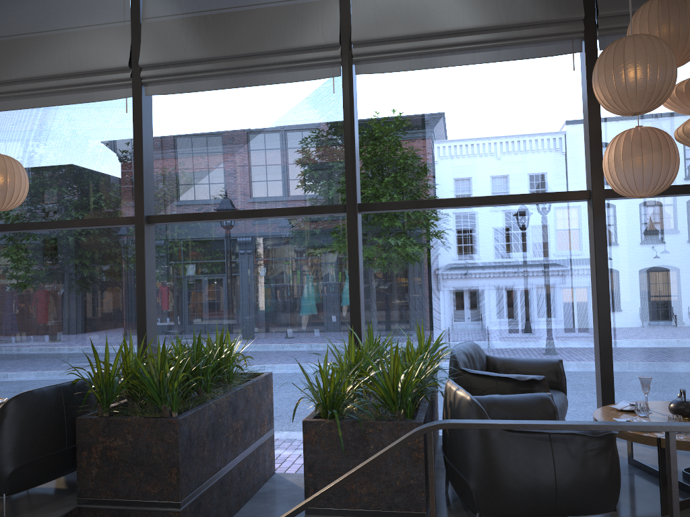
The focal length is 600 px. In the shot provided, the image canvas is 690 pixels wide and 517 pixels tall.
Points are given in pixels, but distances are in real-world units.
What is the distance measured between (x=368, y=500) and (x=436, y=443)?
133 centimetres

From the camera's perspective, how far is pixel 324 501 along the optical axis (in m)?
3.44

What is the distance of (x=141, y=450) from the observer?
367cm

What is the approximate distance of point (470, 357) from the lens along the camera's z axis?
4672 mm

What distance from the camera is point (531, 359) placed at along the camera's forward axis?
486cm

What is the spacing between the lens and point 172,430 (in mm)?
3635

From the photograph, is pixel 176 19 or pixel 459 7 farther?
pixel 176 19

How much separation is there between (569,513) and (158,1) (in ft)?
18.1

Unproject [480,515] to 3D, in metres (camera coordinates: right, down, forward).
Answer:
(0.67, 1.27, 2.95)

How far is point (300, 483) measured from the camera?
5.08 m

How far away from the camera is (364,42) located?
5307mm

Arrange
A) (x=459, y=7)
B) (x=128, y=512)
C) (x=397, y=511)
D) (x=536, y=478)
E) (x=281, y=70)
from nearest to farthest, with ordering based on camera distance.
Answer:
(x=536, y=478) < (x=397, y=511) < (x=128, y=512) < (x=459, y=7) < (x=281, y=70)

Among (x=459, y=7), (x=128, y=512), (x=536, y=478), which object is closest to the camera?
(x=536, y=478)

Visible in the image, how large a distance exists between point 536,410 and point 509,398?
0.17 metres

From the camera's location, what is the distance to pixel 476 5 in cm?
515

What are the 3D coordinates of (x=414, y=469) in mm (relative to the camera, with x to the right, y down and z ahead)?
(390, 1183, 3346)

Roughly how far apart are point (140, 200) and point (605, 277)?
13.9 feet

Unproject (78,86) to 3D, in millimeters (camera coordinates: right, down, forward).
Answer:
(-2628, -1698, 5893)

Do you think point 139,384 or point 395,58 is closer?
point 139,384

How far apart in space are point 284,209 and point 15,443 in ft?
9.38

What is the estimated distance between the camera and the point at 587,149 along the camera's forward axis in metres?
5.04

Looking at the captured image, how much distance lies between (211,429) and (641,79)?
3.48 metres

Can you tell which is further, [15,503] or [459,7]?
[459,7]
